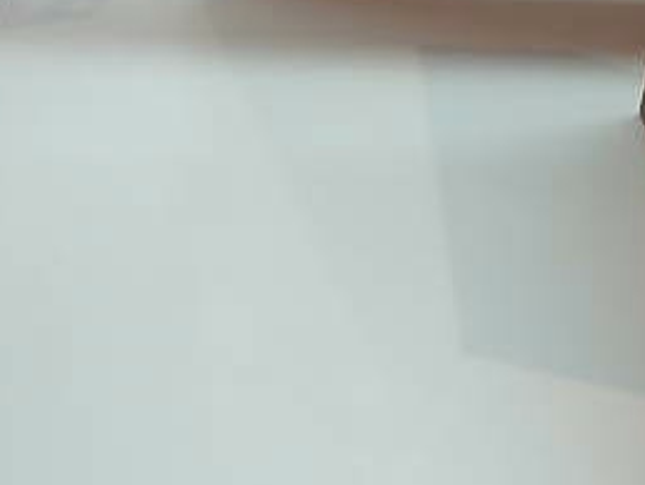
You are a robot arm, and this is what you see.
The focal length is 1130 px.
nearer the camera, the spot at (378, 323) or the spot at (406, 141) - The spot at (378, 323)
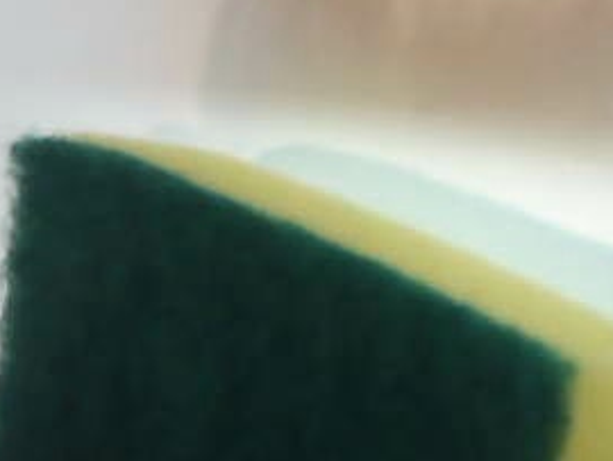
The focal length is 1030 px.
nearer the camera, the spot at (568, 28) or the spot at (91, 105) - The spot at (568, 28)
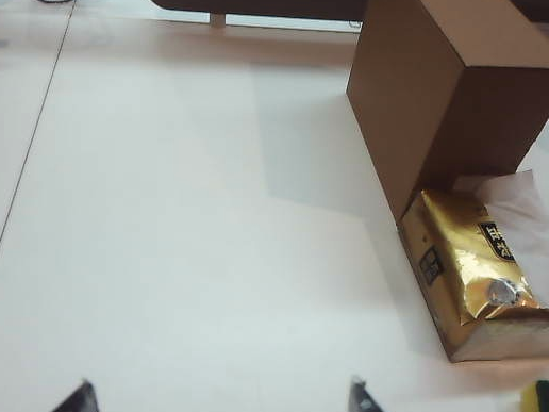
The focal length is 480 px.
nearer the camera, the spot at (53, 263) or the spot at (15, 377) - The spot at (15, 377)
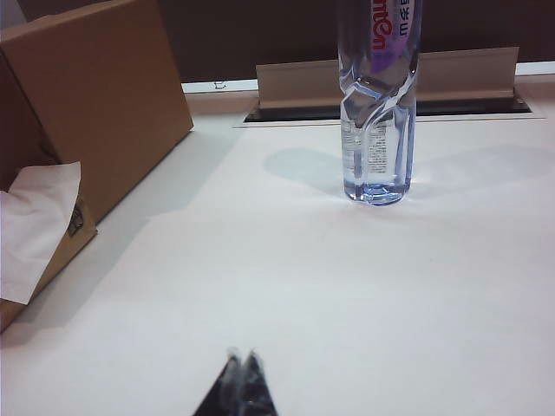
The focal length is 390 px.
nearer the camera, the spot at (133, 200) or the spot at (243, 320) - The spot at (243, 320)
